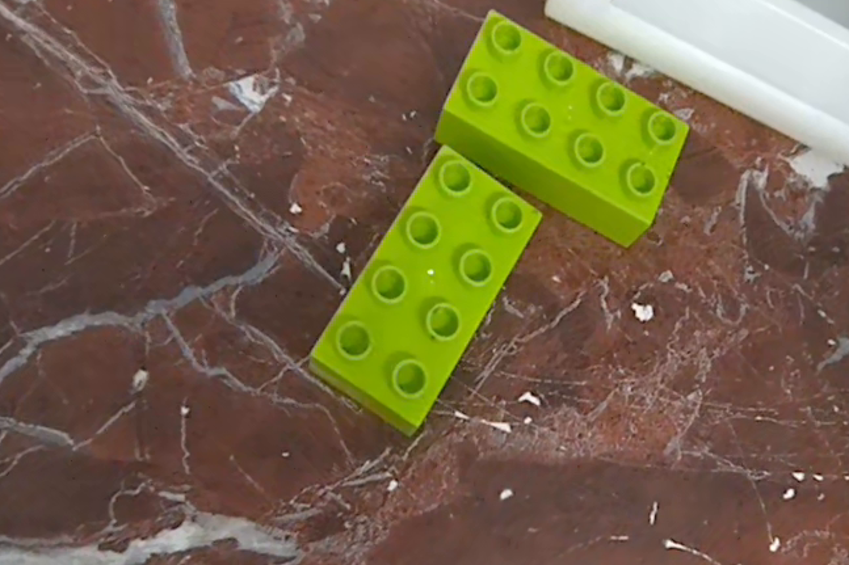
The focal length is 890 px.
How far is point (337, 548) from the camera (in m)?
0.228
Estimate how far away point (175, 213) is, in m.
0.232
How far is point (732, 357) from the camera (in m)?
0.262
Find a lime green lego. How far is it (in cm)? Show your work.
Pixel: (406, 324)
Opposite edges: (359, 401), (496, 181)
Size in the image = √((496 − 359)² + (401 − 181)²) = 259 px
Actual size ≈ 6.5 cm
Depth = focal length × actual size / size in the image = 890 × 6.5 / 259 = 22.3 cm
